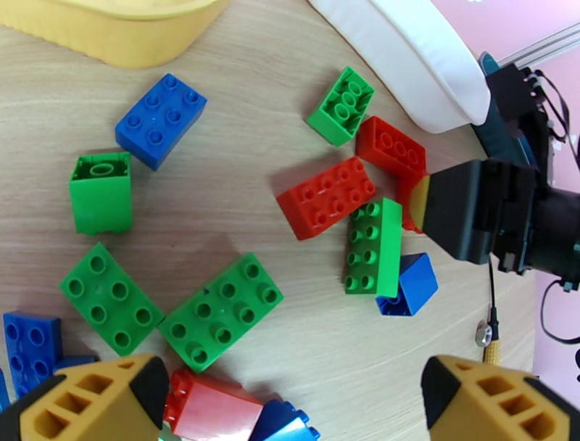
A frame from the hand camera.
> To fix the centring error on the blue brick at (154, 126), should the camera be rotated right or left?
left
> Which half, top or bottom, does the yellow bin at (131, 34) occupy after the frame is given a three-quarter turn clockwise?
bottom
